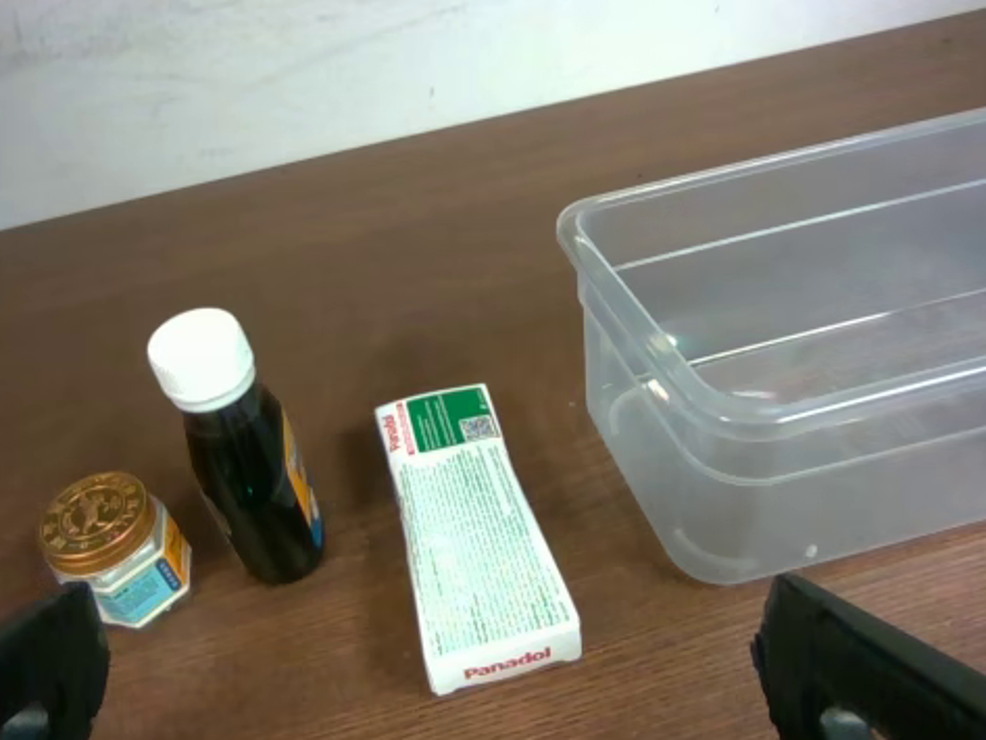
### Should a planner that only sees the left half of the picture be able to grasp the container near (841, 290)?
No.

### To move the container near (841, 290) away from the middle of the image, do I slide it left or right?
Right.

### If the bottle near (238, 430) slid a bit leftward in the camera's view, would the room between it and the gripper become smaller or larger?
Larger.

